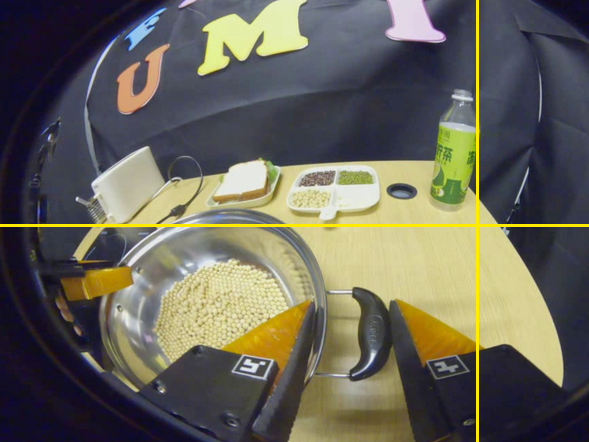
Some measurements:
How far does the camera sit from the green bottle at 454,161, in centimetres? approx. 22.7 centimetres
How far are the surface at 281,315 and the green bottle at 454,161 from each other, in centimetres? approx. 29.0 centimetres
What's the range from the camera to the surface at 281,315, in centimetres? approx. 12.7 centimetres
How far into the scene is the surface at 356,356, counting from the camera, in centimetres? approx. 15.9 centimetres
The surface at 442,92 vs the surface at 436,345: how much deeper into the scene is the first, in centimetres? approx. 32.3 centimetres
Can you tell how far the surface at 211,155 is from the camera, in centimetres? approx. 68.6 centimetres
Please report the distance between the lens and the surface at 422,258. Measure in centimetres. approx. 22.5 centimetres
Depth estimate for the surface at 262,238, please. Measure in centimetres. approx. 23.3 centimetres
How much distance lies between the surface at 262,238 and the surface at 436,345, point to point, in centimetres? approx. 19.4 centimetres
